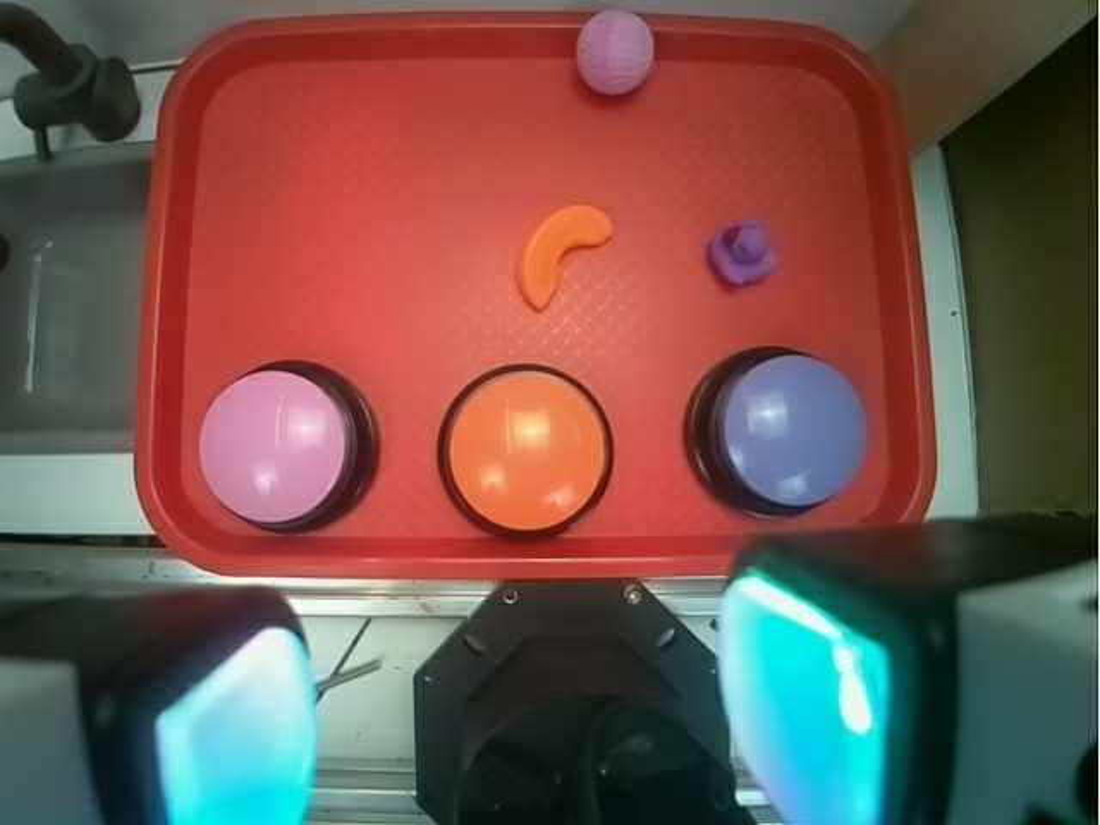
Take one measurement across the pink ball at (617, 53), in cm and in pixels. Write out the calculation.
Actual size ≈ 4.1 cm
Edge pixels: (576, 53), (653, 53)
Apparent size = 653 - 576 = 77 px
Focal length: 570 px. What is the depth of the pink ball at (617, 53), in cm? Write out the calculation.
Distance = focal length · actual size / apparent size = 570 · 4.1 / 77 = 30.4 cm
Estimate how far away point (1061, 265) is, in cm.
24.6
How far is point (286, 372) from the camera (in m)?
0.26
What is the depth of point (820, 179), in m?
0.31
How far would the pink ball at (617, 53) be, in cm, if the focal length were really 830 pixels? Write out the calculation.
Distance = focal length · actual size / apparent size = 830 · 4.1 / 77 = 44.2 cm
